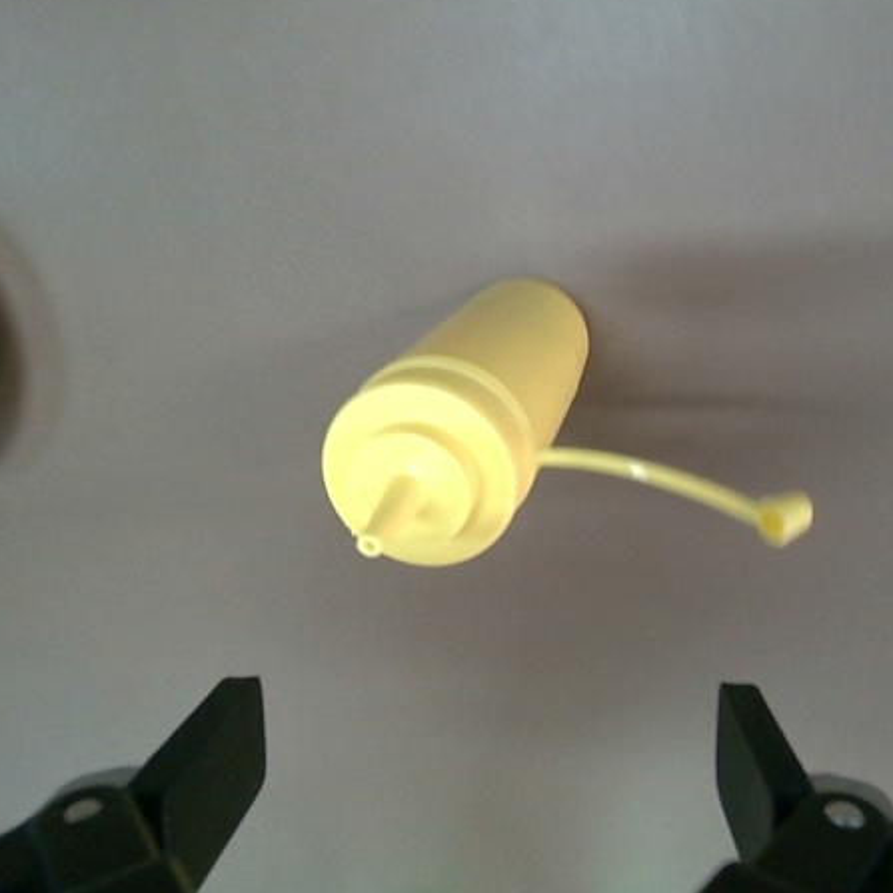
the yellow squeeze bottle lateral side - Left.
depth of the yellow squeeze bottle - 0.221 m.
